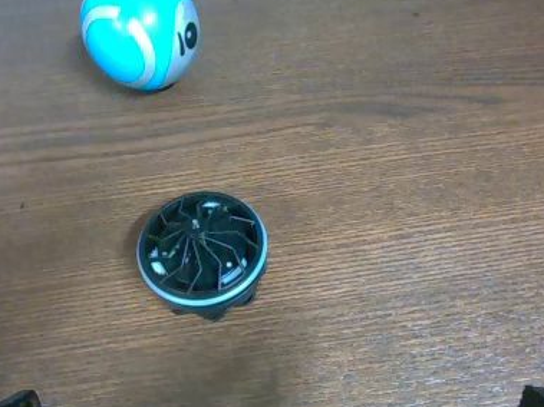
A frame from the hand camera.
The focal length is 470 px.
For the black finned disc and the blue ball, whose distance to the camera is larger?
Answer:
The blue ball.
Am I right that the black finned disc is wider than 10 cm?
Answer:
No.
